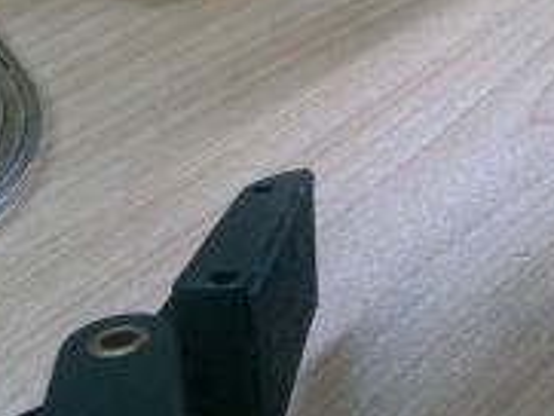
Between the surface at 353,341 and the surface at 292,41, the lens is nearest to the surface at 353,341.
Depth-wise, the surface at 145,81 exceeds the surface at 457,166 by 3 cm.
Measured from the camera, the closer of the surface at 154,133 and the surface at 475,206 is the surface at 475,206.
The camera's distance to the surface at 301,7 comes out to 16 cm.
